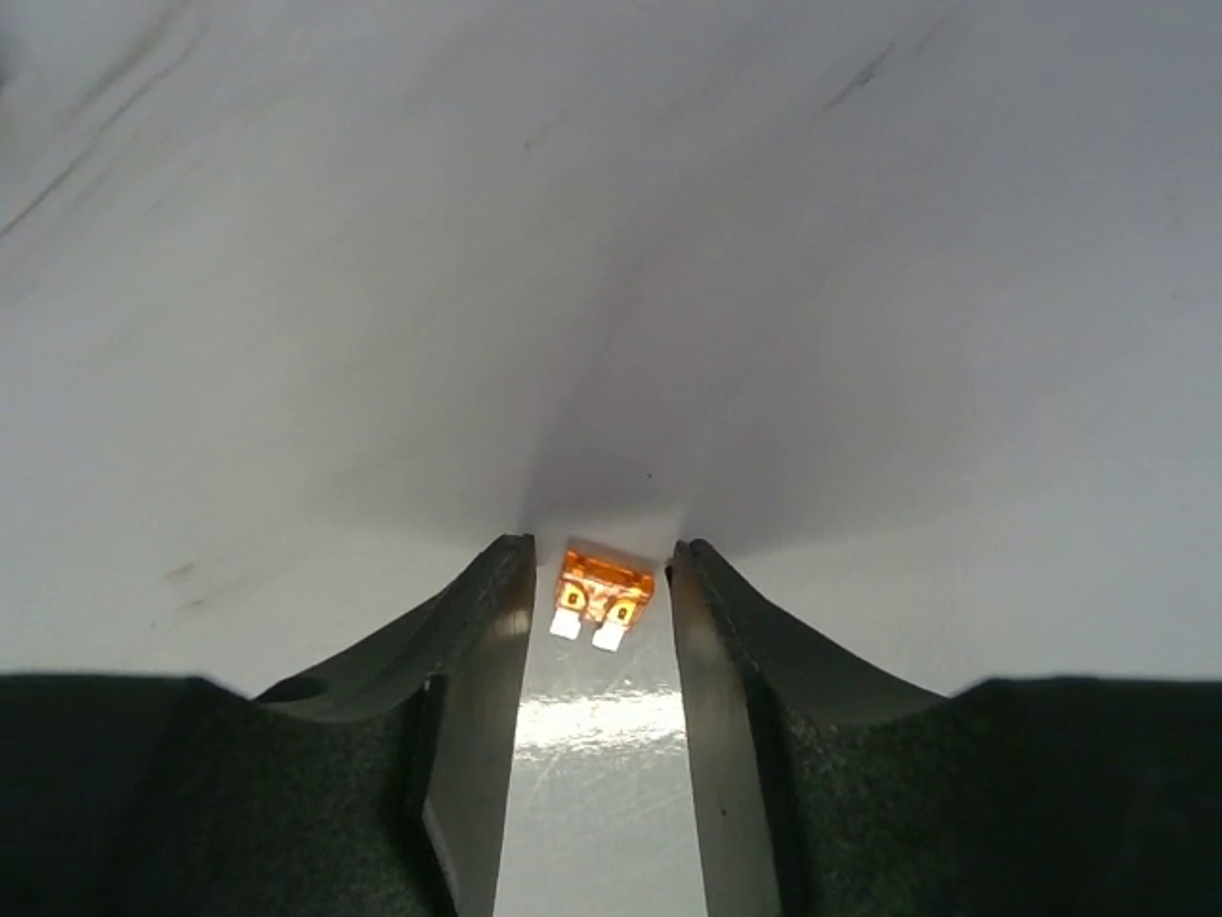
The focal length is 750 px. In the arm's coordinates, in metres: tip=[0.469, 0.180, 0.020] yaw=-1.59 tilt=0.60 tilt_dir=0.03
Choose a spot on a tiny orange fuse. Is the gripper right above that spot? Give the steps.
Tiny orange fuse: pixel (604, 587)
Where the gripper would land: (589, 547)
Error right in the picture ≈ 0.003 m
Error up in the picture ≈ -0.008 m
Picture right, in the arm's axes = (cos(yaw), sin(yaw)) = (cos(-1.59), sin(-1.59)) = (-0.019, -1.000)
Picture up, in the arm's axes = (-sin(yaw), cos(yaw)) = (1.000, -0.019)
Move = error right × picture right + error up × picture up = 0.003 × (-0.019, -1.000) + (-0.008) × (1.000, -0.019) = (-0.008, -0.003) m
Goal = tip + move = (0.469, 0.180) + (-0.008, -0.003) = (0.461, 0.177) m
Distance to move = √((-0.008)² + (-0.003)²) = 0.009 m
Lined up (within 0.02 m)? 0.009 < 0.02, so yes
